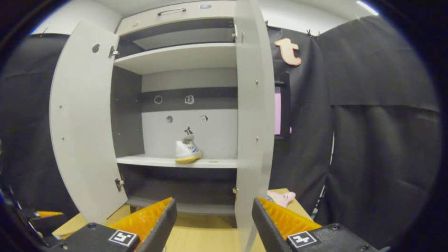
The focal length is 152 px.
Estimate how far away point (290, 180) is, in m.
0.91
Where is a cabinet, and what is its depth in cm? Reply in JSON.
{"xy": [174, 86], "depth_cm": 65.0}
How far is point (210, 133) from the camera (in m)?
0.70
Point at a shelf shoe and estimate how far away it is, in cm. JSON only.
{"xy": [187, 152], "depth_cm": 45.3}
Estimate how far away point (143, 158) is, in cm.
53.8
